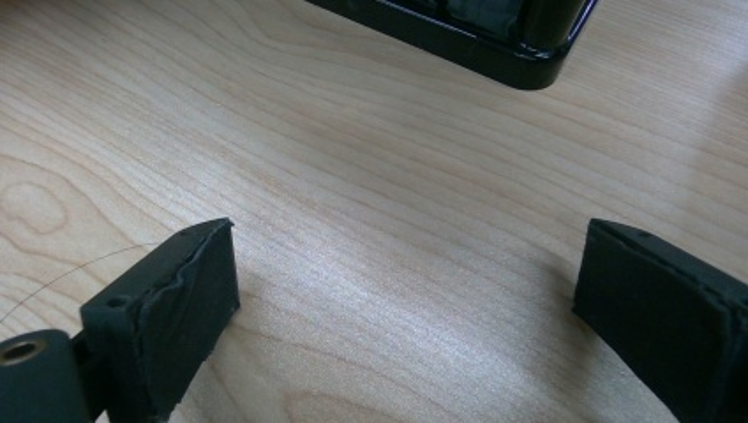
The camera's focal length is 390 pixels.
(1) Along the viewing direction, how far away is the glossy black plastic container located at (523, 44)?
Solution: It's about 12.5 cm away.
